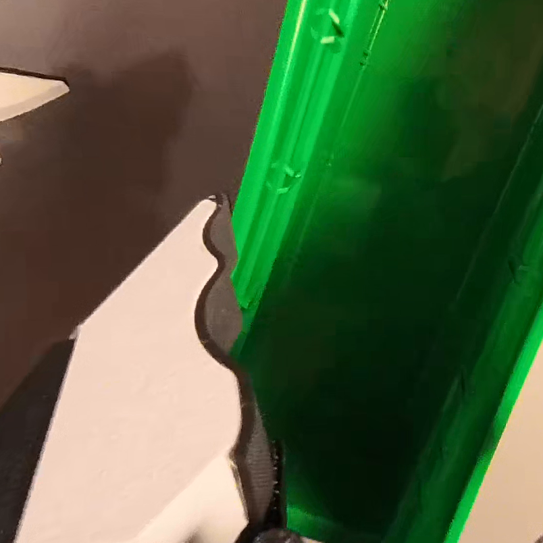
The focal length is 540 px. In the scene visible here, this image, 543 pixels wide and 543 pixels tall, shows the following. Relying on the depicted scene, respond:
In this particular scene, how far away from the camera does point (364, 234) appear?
0.216m

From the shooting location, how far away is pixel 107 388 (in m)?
0.089

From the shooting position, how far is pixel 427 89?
0.196m

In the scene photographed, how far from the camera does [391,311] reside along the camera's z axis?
8.67 inches

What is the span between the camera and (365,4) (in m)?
0.175

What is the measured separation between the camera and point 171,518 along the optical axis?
0.228 feet

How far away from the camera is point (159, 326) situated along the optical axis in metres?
0.099

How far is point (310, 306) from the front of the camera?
0.751 feet

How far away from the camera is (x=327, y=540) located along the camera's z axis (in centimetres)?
23.1
